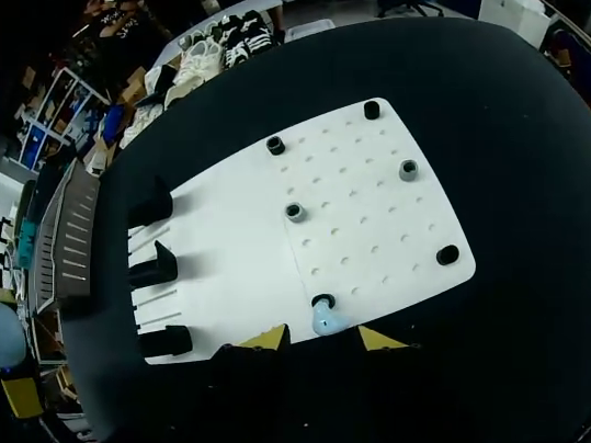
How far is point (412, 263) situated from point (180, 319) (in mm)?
185

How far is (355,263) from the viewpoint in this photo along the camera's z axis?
0.14 m

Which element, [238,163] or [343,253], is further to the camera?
[238,163]

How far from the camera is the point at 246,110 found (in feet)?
0.74

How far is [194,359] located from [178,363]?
30mm

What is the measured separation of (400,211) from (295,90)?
16.4 centimetres

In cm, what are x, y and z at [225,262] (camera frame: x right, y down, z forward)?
(-5.3, 3.0, 16.7)

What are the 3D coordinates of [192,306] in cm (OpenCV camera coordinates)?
(-8.6, 6.7, 16.7)

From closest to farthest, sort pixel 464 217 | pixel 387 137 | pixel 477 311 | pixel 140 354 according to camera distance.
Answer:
pixel 477 311 → pixel 464 217 → pixel 387 137 → pixel 140 354

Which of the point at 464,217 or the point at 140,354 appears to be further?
the point at 140,354

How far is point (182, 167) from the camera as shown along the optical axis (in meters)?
0.23

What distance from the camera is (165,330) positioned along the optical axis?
142 mm

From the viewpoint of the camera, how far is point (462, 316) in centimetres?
11.0

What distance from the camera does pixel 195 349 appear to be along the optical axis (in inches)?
6.15

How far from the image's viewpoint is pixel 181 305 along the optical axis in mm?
171

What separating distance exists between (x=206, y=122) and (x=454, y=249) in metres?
0.27

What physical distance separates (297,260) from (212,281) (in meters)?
0.07

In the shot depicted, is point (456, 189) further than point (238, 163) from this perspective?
No

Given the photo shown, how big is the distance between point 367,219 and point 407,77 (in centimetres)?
16.2

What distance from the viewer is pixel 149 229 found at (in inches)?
8.25

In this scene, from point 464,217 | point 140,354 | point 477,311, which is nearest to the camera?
point 477,311

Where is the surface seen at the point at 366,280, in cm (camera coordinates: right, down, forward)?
(4.3, 3.6, 13.3)

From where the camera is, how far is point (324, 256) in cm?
14.5
